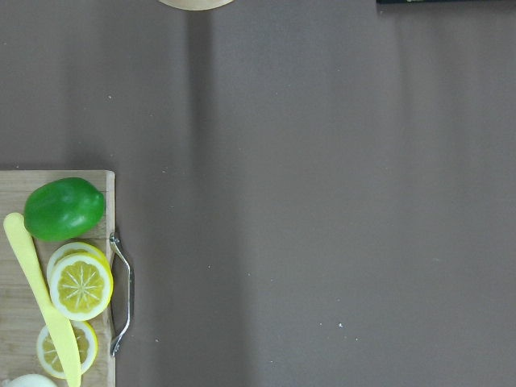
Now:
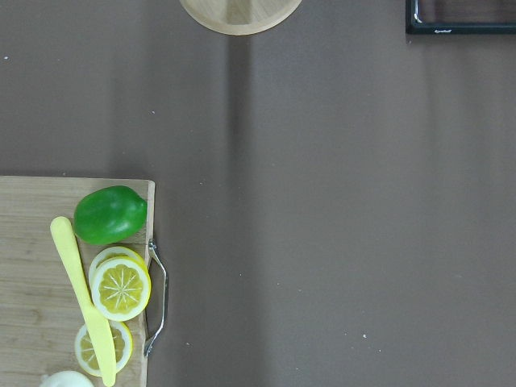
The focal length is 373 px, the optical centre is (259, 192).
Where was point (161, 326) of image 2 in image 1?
[128, 323]
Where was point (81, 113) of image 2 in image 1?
[32, 100]
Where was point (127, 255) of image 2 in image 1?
[86, 251]
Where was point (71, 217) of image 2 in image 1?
[23, 213]
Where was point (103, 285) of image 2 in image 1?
[62, 284]
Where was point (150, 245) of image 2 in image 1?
[111, 239]
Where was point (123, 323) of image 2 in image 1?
[87, 323]
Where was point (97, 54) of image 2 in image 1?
[46, 36]
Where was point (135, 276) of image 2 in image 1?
[95, 272]
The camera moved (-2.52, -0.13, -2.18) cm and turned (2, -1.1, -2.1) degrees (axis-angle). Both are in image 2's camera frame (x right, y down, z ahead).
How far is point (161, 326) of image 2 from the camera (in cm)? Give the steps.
Same point in image 1: (128, 323)
Lens distortion: small
Without the rotation = (128, 323) rotated by (-2, 1.1, 2.1) degrees = (129, 332)
Shift in x = 129 - 161 = -32 px
Pixels from centre = 129 - 259 = -130 px
Depth = (focal length × move right - pixels from centre × move ahead) / shift = (373 × (-2.52) - (-130) × (-2.18)) / (-32) = (-939.96 - 283.4) / (-32) = -1223.36 / (-32) = 38.2 cm
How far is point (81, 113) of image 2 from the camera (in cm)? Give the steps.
Same point in image 1: (32, 100)
Lens distortion: small
Without the rotation = (32, 100) rotated by (-2, 1.1, 2.1) degrees = (47, 107)
Shift in x = 47 - 81 = -34 px
Pixels from centre = 47 - 259 = -212 px
Depth = (focal length × move right - pixels from centre × move ahead) / shift = (373 × (-2.52) - (-212) × (-2.18)) / (-34) = (-939.96 - 462.16) / (-34) = -1402.12 / (-34) = 41.2 cm
